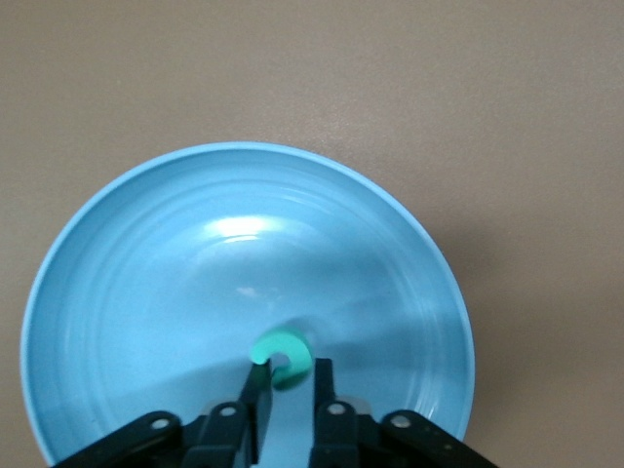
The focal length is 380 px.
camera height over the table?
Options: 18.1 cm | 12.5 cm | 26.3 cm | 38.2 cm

18.1 cm

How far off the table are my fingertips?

2.3 cm

